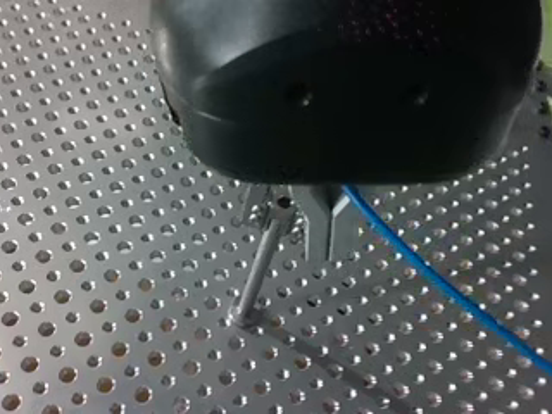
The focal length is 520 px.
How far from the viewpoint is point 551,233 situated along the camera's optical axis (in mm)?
392

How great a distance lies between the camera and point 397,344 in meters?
0.319

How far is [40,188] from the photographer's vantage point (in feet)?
1.090

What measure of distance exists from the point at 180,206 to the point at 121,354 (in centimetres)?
10.4

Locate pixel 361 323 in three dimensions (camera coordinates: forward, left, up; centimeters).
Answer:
(32.2, -5.3, -7.2)

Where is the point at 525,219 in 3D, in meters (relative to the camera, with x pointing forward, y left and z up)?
(0.394, -0.189, -0.010)

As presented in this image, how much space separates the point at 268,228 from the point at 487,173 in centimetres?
25.5

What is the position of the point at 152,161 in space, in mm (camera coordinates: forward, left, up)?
(359, 84, 31)

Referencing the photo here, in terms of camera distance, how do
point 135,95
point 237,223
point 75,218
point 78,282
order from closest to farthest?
1. point 78,282
2. point 75,218
3. point 237,223
4. point 135,95

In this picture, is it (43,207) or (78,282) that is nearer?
(78,282)

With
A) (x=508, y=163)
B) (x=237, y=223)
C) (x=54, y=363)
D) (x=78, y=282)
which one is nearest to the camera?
(x=54, y=363)

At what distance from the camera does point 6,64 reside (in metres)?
0.382

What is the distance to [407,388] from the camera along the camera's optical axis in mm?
305

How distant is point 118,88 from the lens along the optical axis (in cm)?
38.8

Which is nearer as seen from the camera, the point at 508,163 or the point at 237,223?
the point at 237,223

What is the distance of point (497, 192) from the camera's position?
1.327 ft

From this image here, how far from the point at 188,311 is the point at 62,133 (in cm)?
15.5

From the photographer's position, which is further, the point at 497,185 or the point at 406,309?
the point at 497,185

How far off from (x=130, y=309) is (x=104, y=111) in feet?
0.493

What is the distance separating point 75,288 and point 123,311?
30 mm

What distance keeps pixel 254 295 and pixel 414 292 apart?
0.388ft

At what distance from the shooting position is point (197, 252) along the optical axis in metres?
0.328

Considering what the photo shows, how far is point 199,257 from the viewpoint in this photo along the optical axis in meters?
0.326
